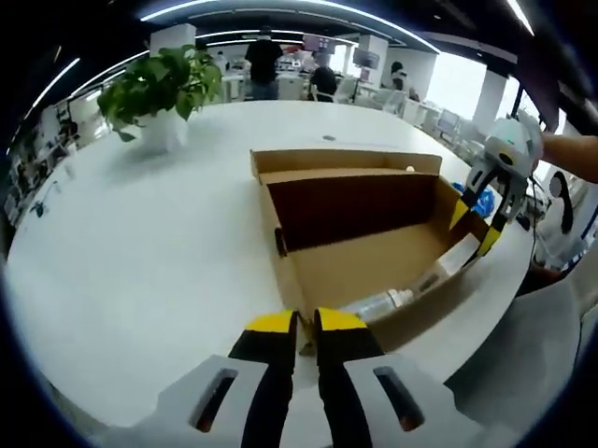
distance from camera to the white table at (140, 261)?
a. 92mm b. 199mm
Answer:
b.
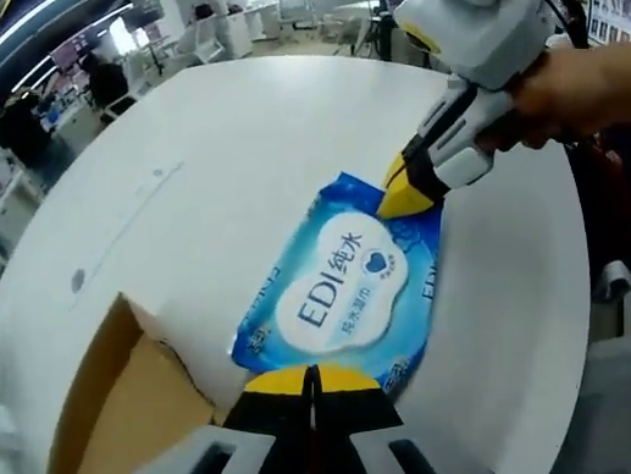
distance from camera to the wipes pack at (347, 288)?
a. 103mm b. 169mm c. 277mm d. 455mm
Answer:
b.
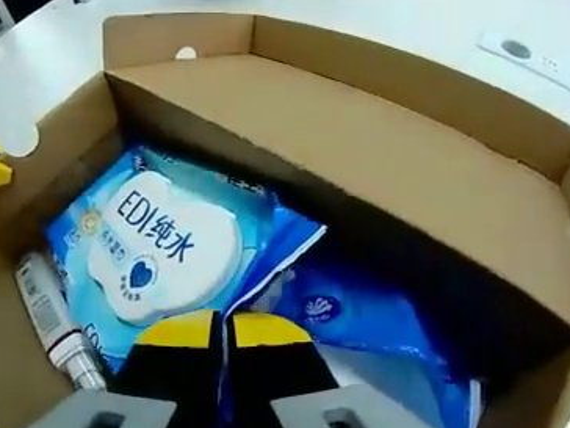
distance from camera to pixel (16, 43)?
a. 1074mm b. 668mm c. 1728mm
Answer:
b.
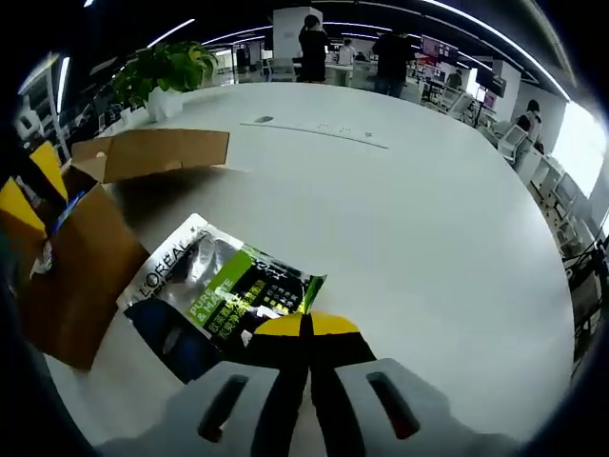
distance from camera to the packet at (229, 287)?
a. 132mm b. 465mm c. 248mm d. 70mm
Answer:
a.
